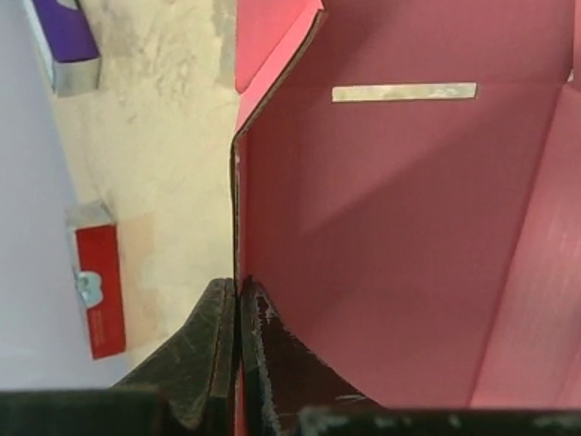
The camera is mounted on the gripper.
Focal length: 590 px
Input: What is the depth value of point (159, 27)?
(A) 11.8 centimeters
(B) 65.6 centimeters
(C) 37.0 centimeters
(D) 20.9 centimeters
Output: (C) 37.0 centimeters
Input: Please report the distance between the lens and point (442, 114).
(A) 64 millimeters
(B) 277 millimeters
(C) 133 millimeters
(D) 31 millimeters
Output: (C) 133 millimeters
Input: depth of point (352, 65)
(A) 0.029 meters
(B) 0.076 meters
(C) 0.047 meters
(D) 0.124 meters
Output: (D) 0.124 meters
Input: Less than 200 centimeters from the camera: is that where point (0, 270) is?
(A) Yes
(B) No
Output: (A) Yes
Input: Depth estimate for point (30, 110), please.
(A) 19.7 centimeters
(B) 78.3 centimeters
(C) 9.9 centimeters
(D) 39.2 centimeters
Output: (B) 78.3 centimeters
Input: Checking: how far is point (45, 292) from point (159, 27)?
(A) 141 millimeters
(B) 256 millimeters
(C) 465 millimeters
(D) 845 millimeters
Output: (C) 465 millimeters
